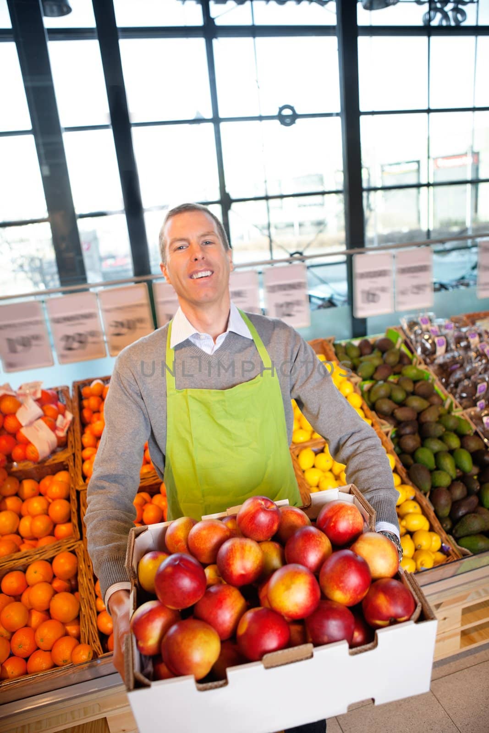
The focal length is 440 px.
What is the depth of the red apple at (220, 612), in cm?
81.0
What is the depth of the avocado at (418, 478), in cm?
242.8
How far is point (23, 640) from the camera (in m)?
1.77
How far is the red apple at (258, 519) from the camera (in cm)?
95.4
